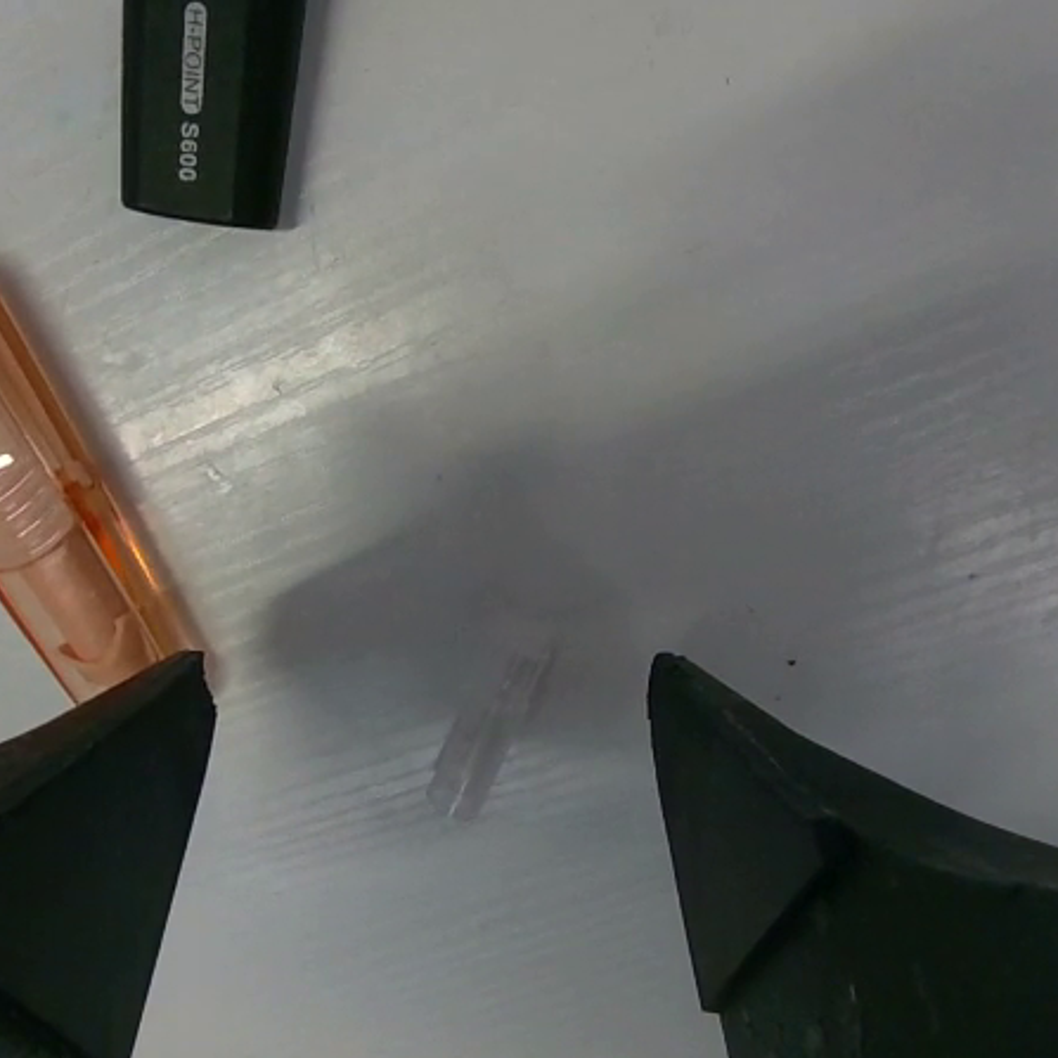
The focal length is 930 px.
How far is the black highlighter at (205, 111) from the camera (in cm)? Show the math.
Physical span ≈ 2.4 cm
Endpoints: (123, 109), (293, 115)
Span in pixels = √((293 - 123)² + (115 - 109)²) = 170 px
Distance = focal length × physical span / span in pixels = 930 × 2.4 / 170 = 13.1 cm
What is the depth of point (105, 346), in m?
0.15
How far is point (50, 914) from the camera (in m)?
0.09
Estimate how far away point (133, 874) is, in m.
0.12
